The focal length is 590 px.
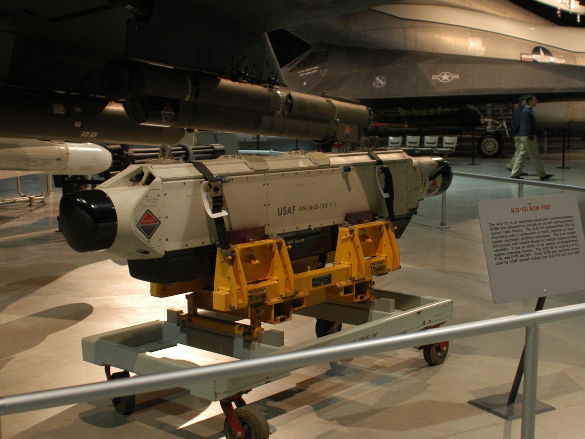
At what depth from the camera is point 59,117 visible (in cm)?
735

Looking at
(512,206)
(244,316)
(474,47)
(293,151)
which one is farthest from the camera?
(474,47)

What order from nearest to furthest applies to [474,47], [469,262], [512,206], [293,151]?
[512,206]
[293,151]
[469,262]
[474,47]

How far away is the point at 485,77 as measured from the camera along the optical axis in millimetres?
17796

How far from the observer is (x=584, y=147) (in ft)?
84.1

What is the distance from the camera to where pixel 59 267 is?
24.3ft

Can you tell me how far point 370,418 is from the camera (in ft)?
11.5

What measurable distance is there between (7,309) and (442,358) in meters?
4.14

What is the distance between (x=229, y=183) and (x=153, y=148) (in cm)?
711

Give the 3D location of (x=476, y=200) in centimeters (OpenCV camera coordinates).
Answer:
(364, -37, 1168)

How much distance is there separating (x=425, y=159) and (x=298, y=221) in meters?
1.80

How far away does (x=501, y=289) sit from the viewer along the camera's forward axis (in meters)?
3.07

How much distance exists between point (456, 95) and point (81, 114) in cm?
1271

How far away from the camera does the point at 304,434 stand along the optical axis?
334 centimetres

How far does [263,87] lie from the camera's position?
7373 millimetres

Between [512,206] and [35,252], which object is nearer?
[512,206]

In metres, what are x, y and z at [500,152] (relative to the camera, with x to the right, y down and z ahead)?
(7.14, -2.28, 20.22)

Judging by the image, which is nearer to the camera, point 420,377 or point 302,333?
point 420,377

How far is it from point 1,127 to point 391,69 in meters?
13.6

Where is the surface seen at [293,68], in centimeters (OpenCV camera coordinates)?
(4, -482, 1896)

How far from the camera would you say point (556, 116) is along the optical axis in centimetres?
2056

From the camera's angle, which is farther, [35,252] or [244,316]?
[35,252]

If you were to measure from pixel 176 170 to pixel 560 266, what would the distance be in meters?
2.31
